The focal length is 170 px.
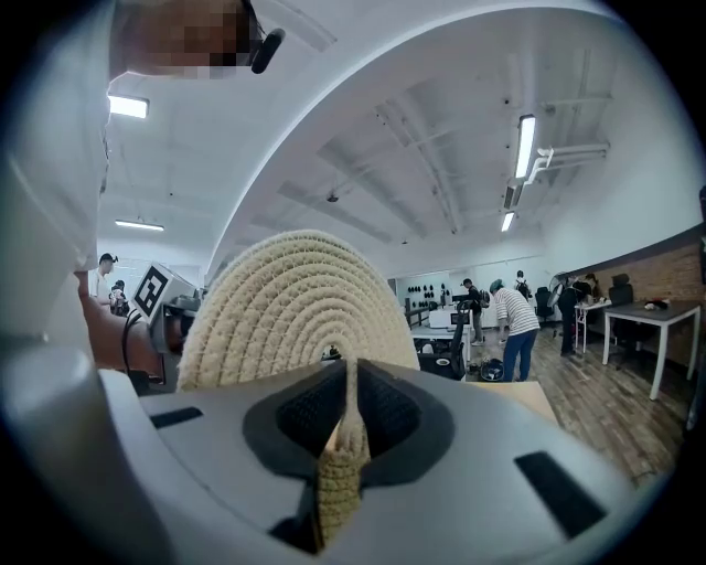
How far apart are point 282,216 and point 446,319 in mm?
4444

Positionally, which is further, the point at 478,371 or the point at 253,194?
the point at 478,371

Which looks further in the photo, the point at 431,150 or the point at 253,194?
the point at 431,150

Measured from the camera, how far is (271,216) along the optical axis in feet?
13.512

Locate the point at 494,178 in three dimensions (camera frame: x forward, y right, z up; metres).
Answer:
(2.443, 2.887, 2.066)

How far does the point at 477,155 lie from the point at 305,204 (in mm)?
3601

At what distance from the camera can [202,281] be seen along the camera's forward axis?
365.1 centimetres

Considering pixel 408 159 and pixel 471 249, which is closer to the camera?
pixel 408 159

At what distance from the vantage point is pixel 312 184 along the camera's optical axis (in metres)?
3.057

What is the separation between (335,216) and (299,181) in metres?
1.549

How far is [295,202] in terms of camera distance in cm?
360.3

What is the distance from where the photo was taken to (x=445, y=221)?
4.618m

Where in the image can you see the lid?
(298, 305)

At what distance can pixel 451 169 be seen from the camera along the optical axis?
2.475 metres

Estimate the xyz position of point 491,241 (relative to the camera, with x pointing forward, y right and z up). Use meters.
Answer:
(4.428, 4.527, 1.263)

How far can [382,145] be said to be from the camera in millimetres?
2148

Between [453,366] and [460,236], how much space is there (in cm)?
535.5

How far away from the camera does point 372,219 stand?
4697 millimetres
